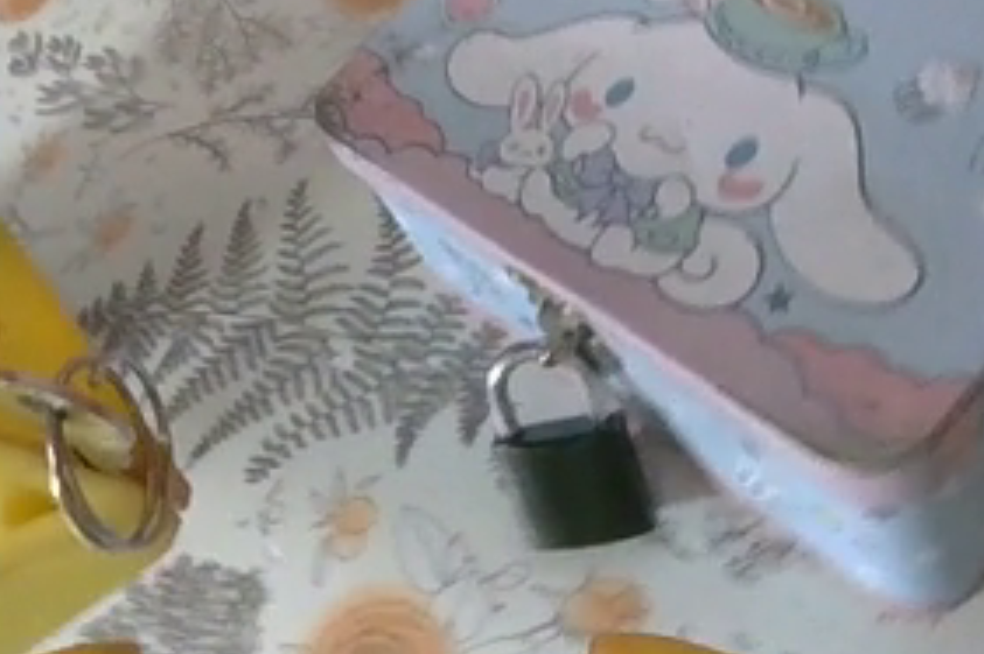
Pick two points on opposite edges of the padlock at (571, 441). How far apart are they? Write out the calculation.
Actual span ≈ 3.0 cm
Edge pixels: (503, 464), (626, 423)
Span in the image = sqrt((626 - 503)^2 + (464 - 423)^2) = 130 px
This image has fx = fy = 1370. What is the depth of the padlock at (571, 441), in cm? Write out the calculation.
Depth = focal length * actual span / span in the image = 1370 * 3.0 / 130 = 31.6 cm
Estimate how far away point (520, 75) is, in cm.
31.9
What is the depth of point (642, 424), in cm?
33.2
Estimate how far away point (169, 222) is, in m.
0.456
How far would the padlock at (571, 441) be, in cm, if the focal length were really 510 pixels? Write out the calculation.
Depth = focal length * actual span / span in the image = 510 * 3.0 / 130 = 11.8 cm
